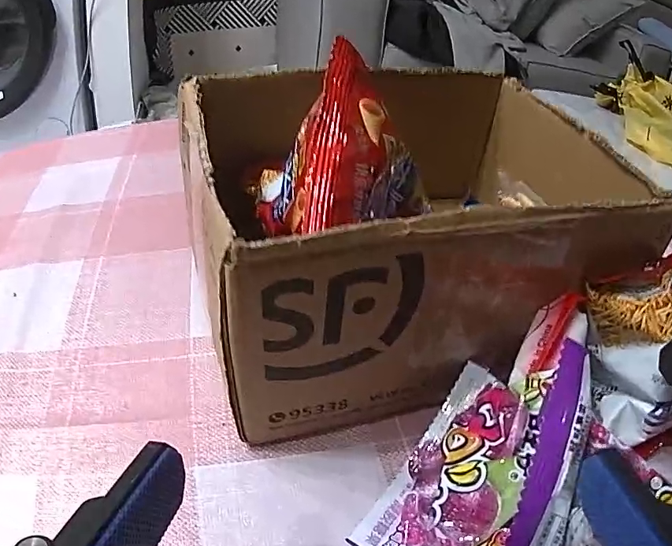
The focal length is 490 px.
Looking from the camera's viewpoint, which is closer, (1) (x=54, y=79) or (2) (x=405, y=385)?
(2) (x=405, y=385)

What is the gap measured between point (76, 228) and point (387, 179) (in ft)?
1.07

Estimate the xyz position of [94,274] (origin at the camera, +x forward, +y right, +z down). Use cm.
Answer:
(36.6, -20.0, -0.2)

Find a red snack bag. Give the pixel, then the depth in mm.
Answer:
(351, 154), 221 mm

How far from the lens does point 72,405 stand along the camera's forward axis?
265mm

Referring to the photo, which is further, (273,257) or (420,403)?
(420,403)

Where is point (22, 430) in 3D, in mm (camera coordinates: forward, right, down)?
(245, -199, 92)

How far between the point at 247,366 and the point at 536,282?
15.0 centimetres

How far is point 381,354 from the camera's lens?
9.28 inches

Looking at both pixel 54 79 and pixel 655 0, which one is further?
pixel 655 0

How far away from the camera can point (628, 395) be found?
20.6 centimetres

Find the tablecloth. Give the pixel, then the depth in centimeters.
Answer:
(1, 328), 30.9 centimeters

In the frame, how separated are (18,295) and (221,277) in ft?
0.88

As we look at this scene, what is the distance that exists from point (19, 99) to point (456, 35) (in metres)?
1.73

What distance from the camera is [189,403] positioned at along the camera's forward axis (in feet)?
0.90

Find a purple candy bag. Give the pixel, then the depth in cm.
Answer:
(473, 485), 18.3 cm

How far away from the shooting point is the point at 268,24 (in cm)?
250.6

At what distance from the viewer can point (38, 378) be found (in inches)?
10.96

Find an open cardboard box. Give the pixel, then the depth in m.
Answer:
(442, 304), 0.225 m

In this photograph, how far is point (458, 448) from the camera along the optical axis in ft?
0.65

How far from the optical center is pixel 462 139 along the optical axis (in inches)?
16.56
